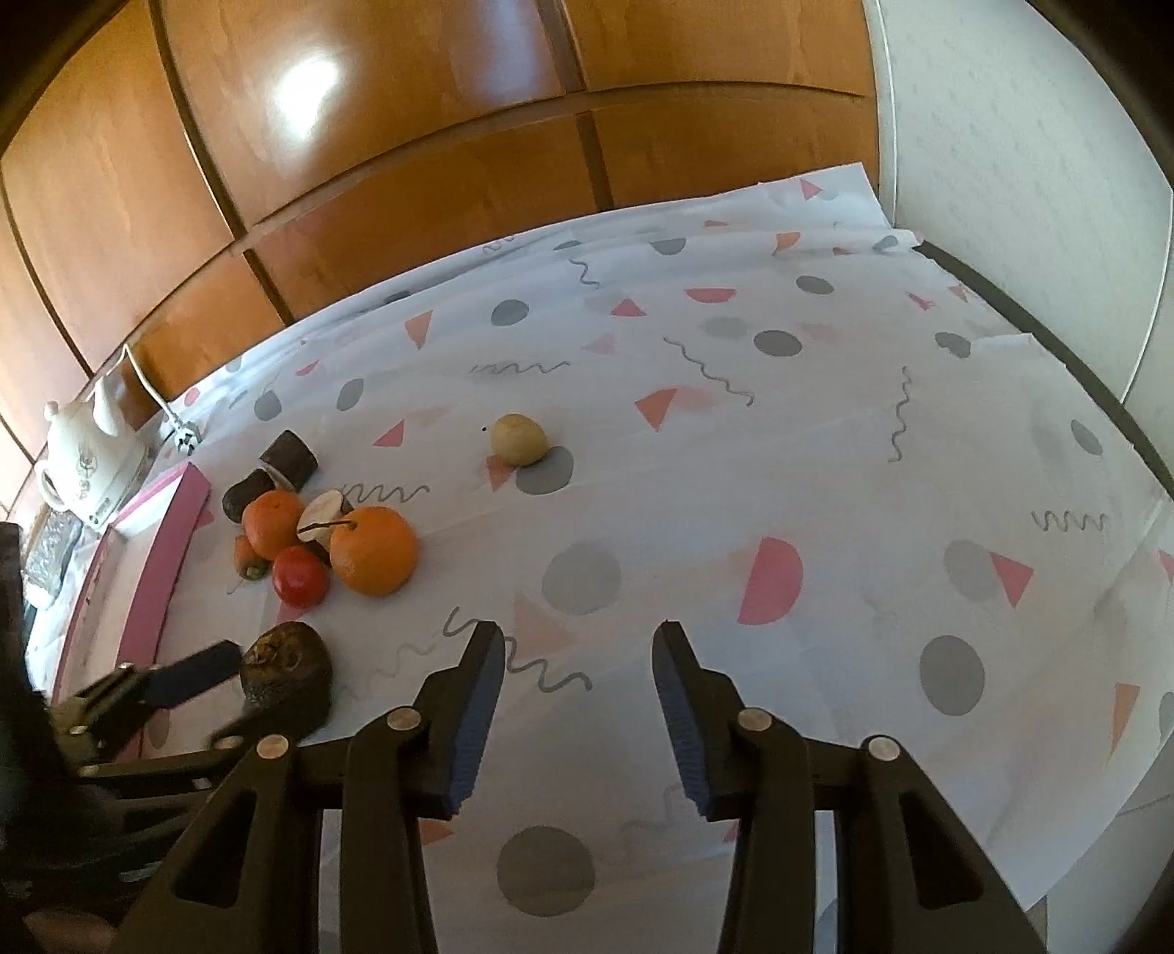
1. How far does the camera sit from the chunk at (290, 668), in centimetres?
About 14.5 centimetres.
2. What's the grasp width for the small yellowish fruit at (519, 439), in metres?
About 0.026 metres.
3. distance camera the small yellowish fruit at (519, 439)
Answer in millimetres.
About 210 millimetres.
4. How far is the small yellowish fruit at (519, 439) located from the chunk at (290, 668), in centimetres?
About 14.5 centimetres.
